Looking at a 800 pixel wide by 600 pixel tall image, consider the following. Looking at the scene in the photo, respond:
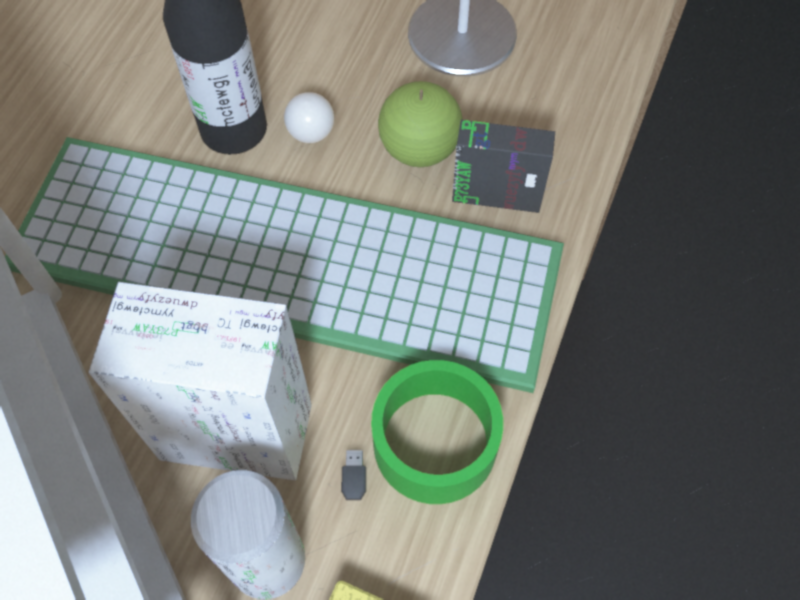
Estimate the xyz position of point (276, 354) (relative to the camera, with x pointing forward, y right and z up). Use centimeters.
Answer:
(52.7, -7.2, -3.2)

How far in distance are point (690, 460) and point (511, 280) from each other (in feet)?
2.408

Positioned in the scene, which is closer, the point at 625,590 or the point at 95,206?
the point at 95,206

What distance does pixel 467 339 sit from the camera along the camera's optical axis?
0.692 meters

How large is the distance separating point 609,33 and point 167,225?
44.3cm

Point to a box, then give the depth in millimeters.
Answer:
(206, 378), 514 millimeters

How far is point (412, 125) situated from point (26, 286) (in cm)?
33.7

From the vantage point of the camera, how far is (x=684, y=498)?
1297mm

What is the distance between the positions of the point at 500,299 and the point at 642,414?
72.4 cm

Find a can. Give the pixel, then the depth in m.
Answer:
(249, 534), 0.509 m

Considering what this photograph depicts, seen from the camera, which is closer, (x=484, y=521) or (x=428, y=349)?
(x=484, y=521)

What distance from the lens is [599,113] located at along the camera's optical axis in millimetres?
810

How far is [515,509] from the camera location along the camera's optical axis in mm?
1291

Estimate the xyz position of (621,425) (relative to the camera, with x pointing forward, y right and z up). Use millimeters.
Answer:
(1347, 328, -186)

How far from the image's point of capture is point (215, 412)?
21.51 inches

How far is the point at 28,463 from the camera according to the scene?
0.377 m

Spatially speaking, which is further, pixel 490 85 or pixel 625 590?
pixel 625 590

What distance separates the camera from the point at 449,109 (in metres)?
0.738

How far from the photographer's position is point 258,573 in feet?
1.774
